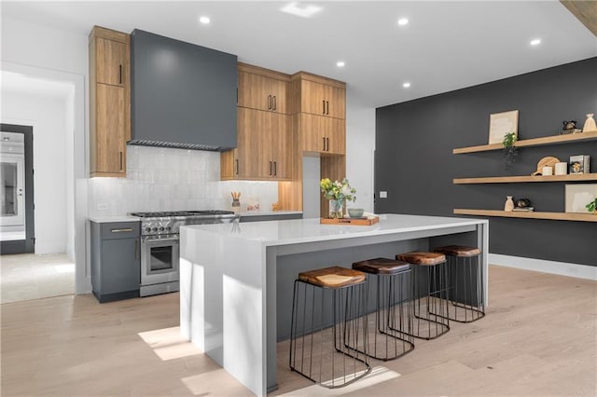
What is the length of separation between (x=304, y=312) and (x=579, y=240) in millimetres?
4219

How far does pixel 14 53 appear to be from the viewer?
3.91 m

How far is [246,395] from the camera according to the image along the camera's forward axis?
6.98 ft

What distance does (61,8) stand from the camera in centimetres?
366

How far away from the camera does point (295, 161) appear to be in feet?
18.6

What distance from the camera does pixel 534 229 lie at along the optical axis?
5.54 metres

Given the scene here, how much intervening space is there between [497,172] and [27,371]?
19.9ft

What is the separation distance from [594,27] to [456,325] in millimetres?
3084

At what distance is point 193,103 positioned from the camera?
4.59m

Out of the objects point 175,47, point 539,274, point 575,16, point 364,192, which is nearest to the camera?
point 575,16

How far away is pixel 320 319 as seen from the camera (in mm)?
3139

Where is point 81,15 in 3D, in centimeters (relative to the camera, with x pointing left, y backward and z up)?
(213, -381, 180)

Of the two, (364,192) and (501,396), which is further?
(364,192)

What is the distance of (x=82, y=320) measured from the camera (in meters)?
3.40

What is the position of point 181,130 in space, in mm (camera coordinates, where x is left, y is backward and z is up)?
(1362, -4504, 798)

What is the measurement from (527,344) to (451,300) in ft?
3.64

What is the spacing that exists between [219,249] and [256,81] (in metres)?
3.50

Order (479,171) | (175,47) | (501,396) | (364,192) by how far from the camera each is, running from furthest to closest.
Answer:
1. (364,192)
2. (479,171)
3. (175,47)
4. (501,396)

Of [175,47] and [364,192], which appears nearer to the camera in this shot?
[175,47]

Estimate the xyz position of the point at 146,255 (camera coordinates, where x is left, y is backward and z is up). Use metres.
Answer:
(1.63, -4.15, -0.62)

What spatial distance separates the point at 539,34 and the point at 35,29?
5.36 meters

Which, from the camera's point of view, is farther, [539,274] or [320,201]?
[320,201]

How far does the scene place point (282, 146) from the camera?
5641 mm
